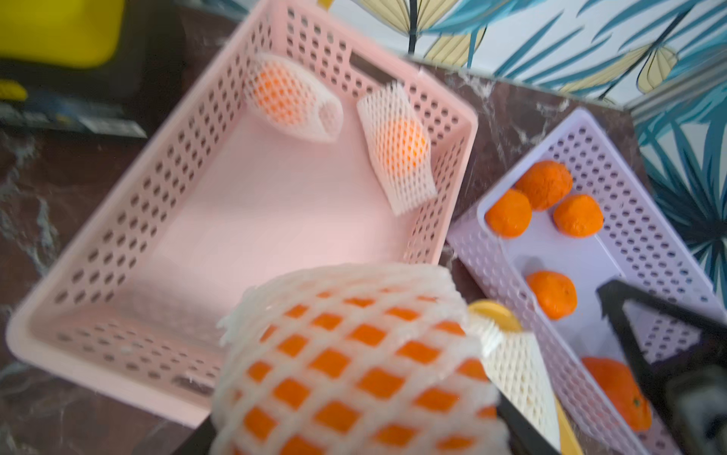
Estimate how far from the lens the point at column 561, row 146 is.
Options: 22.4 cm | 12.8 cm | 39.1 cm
39.1 cm
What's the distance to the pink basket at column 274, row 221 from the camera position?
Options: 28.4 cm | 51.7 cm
28.4 cm
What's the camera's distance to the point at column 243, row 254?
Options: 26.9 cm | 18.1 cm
26.9 cm
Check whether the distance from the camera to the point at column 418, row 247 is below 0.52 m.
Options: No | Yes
Yes
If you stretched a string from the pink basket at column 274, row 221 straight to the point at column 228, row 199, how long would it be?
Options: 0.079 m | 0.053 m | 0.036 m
0.053 m
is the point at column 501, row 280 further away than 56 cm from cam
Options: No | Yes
No
